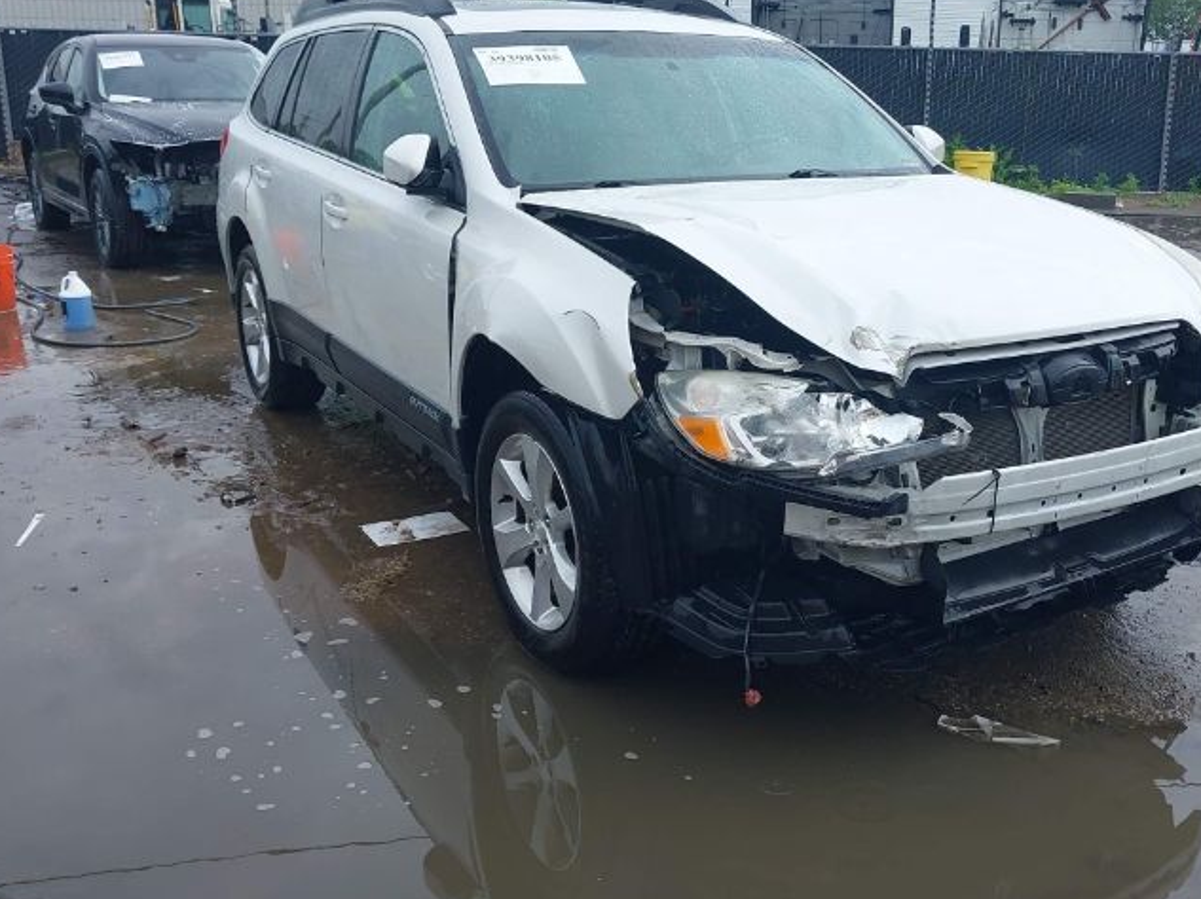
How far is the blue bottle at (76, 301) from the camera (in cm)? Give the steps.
Endpoints: (70, 270), (82, 332)
Real size ≈ 38.6 cm
Size in the image = sqrt((82 - 70)^2 + (332 - 270)^2) = 63 px
Focal length ≈ 1290 px
Depth = focal length * real size / size in the image = 1290 * 38.6 / 63 = 790.4 cm
